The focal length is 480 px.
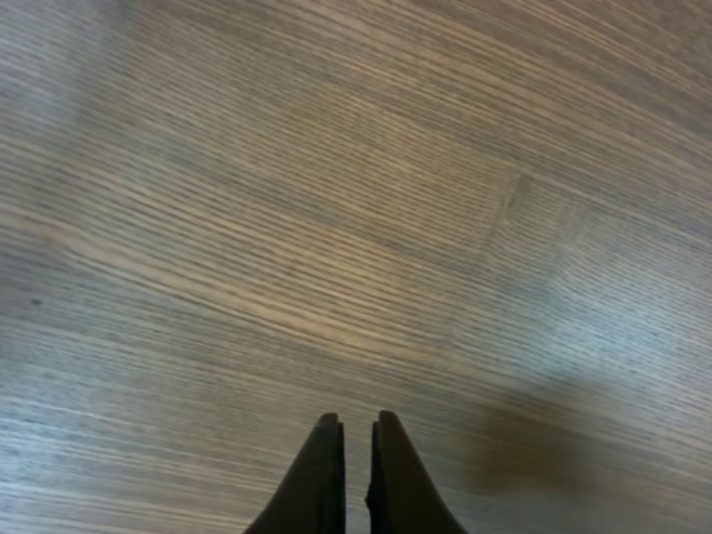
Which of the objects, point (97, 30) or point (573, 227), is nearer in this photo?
point (97, 30)

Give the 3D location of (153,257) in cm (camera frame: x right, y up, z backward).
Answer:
(-7.8, 0.4, -18.6)

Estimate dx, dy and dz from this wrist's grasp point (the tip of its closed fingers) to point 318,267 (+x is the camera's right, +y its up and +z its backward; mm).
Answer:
(-16, 34, -104)

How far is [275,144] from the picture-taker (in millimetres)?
188

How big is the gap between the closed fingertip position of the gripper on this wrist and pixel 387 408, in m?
0.126

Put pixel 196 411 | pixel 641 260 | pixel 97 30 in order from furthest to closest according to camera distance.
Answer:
1. pixel 641 260
2. pixel 196 411
3. pixel 97 30

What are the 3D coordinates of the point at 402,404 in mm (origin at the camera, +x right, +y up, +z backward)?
(21, -62, -217)

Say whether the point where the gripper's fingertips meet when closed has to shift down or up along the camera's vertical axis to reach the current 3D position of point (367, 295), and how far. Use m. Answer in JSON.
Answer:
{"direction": "up", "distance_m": 0.022}

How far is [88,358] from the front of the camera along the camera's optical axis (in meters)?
0.189

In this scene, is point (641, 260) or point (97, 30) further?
point (641, 260)

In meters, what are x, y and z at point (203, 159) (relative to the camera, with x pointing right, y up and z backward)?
(-0.058, 0.041, -0.184)

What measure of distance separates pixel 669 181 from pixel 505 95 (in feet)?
0.306

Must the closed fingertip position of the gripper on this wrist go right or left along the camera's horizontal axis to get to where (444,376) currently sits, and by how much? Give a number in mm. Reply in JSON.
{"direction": "right", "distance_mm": 40}

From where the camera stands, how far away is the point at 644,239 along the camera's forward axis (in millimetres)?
226

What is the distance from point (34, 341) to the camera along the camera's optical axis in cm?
18.4

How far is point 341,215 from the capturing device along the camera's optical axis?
197mm

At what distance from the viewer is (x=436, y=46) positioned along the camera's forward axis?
7.57 inches

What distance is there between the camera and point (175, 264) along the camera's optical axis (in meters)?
0.189

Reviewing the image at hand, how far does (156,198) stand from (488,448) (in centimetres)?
18.6

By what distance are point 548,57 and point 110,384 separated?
0.738 ft

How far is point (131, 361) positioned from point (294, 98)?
0.400 feet

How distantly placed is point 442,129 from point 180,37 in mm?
106

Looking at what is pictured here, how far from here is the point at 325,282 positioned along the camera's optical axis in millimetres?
201

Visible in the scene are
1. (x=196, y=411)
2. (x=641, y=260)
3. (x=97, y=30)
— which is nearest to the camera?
(x=97, y=30)

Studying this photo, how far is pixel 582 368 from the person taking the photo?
0.761ft

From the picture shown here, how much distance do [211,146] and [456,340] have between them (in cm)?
13.2
